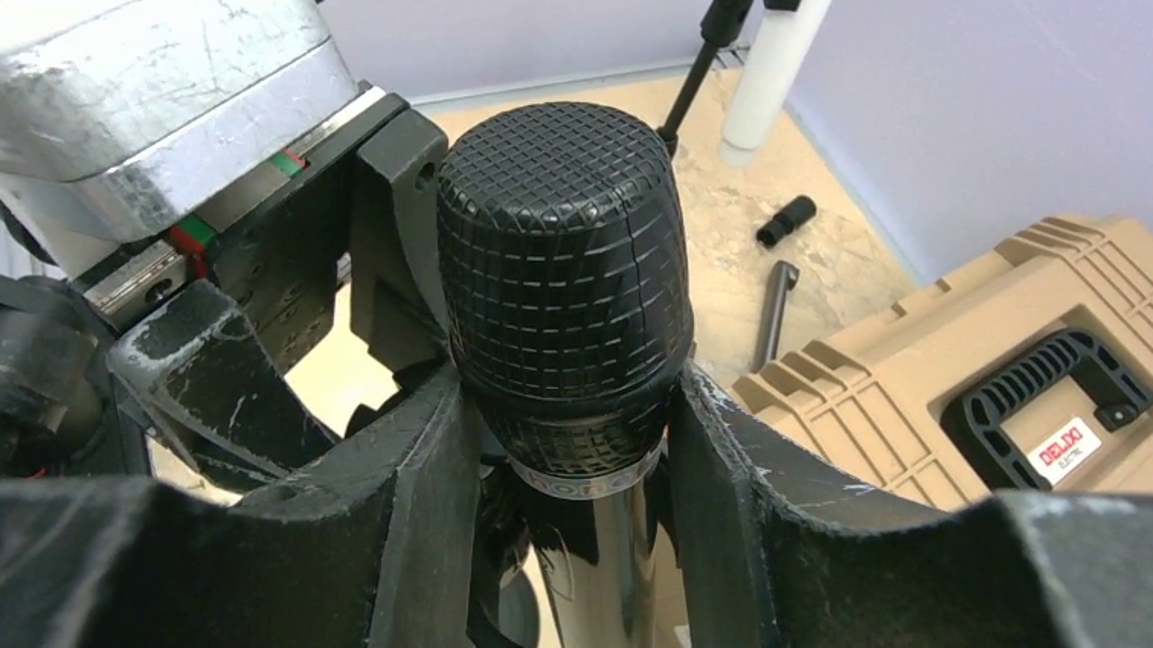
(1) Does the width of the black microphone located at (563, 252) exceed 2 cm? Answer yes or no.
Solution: yes
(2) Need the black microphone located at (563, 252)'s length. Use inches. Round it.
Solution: 3 in
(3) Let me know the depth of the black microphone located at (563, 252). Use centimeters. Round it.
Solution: 9 cm
